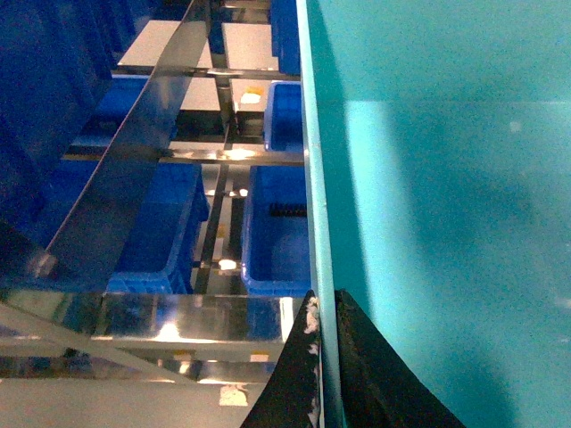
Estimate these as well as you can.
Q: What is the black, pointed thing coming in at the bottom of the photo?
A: It looks like part of the gripper that the camera is mounted on.
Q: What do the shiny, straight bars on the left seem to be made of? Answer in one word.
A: Metal
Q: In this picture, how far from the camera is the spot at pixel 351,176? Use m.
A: 0.222
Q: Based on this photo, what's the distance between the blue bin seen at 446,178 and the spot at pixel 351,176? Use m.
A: 0.060
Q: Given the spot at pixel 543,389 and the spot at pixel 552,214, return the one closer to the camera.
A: spot at pixel 543,389
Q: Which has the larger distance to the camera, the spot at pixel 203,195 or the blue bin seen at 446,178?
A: spot at pixel 203,195
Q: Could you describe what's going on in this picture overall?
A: A close-up view looks past a large, smooth teal surface with a rounded edge, which fills the right side of the photo. To the left are shiny metal bars forming a frame, with deep blue containers set between them. A dark, pointed shape pokes in from the bottom edge.
